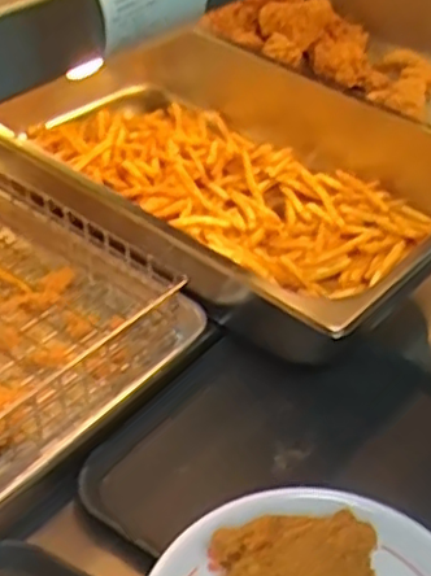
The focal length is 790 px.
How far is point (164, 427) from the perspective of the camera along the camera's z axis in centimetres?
64.4

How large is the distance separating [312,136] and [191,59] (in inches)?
6.60

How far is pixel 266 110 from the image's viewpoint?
0.930 meters

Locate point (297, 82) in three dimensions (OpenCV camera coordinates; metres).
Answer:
(0.090, -0.223, 0.876)

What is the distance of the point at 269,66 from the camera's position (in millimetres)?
888

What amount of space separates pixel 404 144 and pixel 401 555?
0.459 meters

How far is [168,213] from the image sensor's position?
75.4cm

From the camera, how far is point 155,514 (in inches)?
24.17

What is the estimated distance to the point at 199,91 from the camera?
3.162 ft

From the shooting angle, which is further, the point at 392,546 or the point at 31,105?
the point at 31,105

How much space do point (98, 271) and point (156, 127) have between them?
25.4cm

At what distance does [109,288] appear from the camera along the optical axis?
2.374 ft

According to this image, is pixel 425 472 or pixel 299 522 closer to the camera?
pixel 299 522

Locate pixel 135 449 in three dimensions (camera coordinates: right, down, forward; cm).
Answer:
(-6.5, 13.1, 63.0)

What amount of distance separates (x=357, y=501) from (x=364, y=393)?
190 millimetres

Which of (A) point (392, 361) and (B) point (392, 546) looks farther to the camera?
(A) point (392, 361)

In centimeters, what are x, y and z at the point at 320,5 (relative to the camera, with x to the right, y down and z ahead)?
(13.3, -35.5, 102.3)

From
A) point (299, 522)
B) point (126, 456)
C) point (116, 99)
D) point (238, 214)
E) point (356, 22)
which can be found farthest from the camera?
point (356, 22)

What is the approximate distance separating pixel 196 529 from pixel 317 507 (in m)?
0.081

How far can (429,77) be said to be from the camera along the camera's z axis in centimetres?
97.3

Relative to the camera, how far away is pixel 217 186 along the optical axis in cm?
83.6

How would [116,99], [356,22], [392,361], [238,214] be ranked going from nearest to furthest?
[392,361] < [238,214] < [116,99] < [356,22]

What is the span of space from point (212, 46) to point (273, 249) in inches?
11.13
